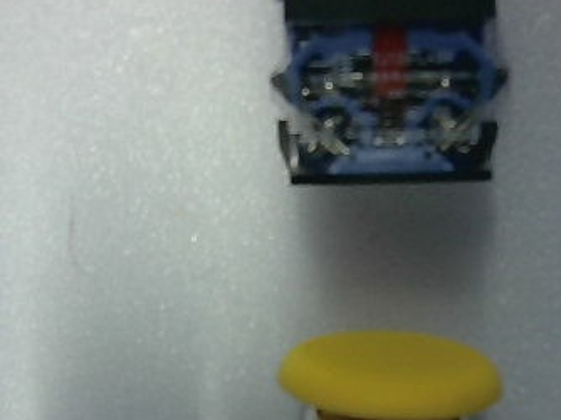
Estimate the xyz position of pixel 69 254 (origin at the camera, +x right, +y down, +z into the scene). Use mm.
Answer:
(-42, 9, 161)

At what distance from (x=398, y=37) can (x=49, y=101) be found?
0.074 meters

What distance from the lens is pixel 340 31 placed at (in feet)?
0.406

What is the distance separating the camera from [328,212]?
15.7cm

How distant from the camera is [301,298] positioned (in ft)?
0.519

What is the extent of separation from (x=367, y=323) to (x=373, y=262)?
0.49 inches

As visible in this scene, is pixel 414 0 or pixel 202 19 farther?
pixel 202 19

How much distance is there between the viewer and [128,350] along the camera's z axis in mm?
161

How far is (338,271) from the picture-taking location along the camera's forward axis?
0.157 metres

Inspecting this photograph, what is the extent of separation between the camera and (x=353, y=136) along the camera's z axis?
0.125 meters

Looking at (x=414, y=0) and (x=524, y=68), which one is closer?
(x=414, y=0)

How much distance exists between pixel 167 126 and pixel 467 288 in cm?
6.8

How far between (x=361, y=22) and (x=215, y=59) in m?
0.042

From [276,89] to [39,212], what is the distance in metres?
0.062

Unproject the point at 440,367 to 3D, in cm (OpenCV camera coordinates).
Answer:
(3.0, 2.9, 14.2)

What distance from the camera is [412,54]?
0.123 metres

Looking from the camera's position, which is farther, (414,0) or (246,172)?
(246,172)

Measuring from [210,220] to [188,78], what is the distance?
0.028 metres

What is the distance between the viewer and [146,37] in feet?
0.518

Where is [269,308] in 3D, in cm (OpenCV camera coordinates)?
(-0.2, 2.0, 15.9)

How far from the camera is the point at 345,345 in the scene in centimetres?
15.2
